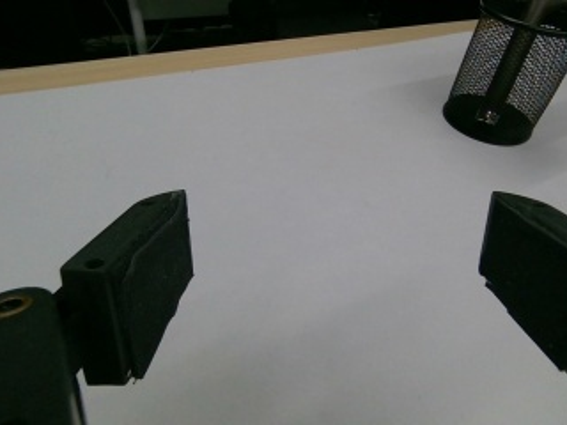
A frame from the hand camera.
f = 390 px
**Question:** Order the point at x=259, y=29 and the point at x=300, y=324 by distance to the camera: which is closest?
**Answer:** The point at x=300, y=324

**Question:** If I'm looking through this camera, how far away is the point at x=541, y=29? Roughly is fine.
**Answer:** 10 inches

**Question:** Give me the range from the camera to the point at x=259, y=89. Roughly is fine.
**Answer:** 15 inches

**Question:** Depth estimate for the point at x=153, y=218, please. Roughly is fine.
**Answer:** 3 inches

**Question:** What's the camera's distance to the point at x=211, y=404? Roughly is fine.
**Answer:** 6 inches

